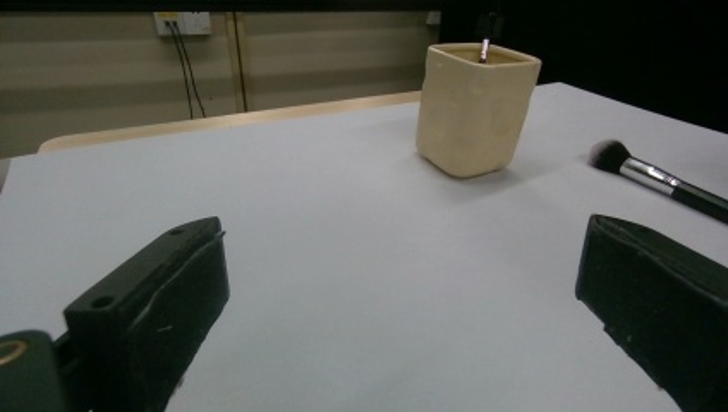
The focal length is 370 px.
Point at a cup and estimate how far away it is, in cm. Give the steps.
Position in the image: (476, 93)
Edges: (464, 177), (483, 64)
Size in pixels = √((483 − 464)² + (177 − 64)²) = 115 px
True size ≈ 10.2 cm
Depth = focal length × true size / size in pixels = 370 × 10.2 / 115 = 32.8 cm
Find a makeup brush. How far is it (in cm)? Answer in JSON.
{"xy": [610, 158], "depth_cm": 38.6}
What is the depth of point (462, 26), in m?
1.368
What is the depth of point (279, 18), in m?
1.433
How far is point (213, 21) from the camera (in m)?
1.312
